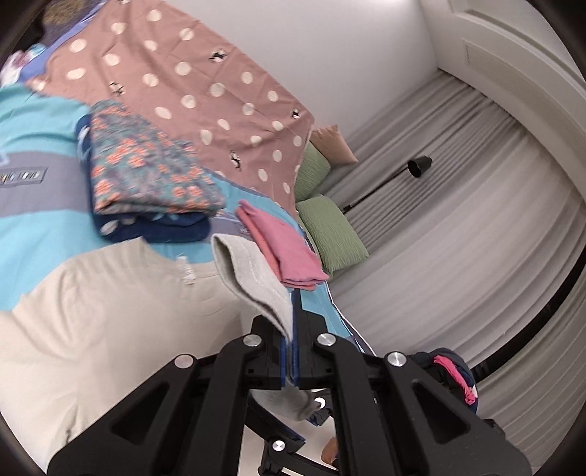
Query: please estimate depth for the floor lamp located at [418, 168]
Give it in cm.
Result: 120.4 cm.
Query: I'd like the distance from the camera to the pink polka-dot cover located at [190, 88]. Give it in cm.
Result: 72.9 cm.
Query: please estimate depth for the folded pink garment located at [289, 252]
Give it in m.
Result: 0.553 m.
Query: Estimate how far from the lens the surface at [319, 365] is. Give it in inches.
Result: 2.8 in.
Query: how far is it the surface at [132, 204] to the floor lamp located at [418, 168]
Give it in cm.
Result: 145.6 cm.
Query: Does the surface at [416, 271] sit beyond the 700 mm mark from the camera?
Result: Yes.
